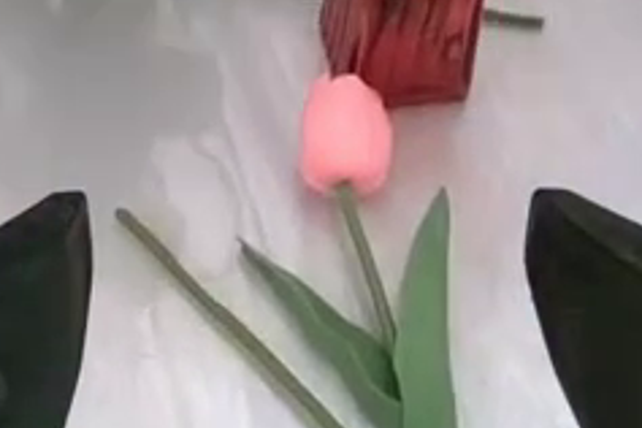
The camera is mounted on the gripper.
- grip width for the pink tulip at (345,134): 0.03 meters.
- measured depth of the pink tulip at (345,134): 0.31 meters.
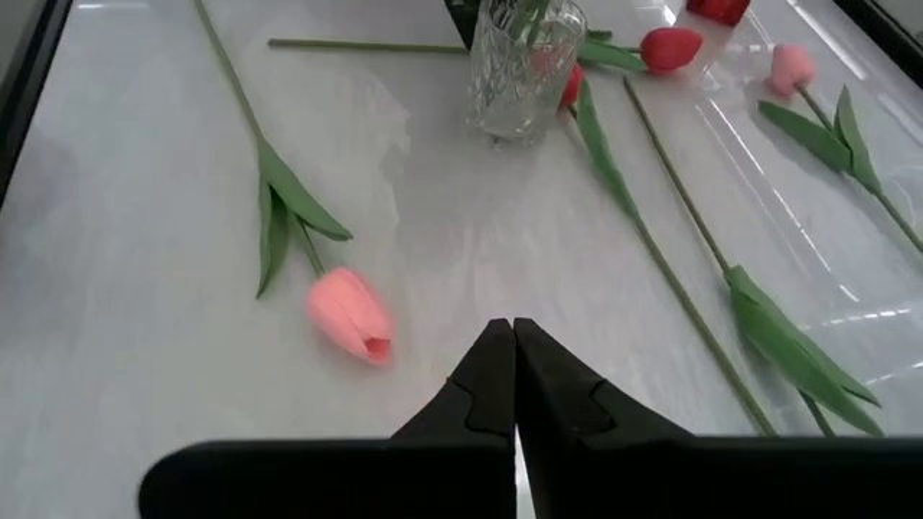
- grip width for the pink tulip bud at (348,313): 0.03 meters.
- measured depth of the pink tulip bud at (348,313): 0.22 meters.
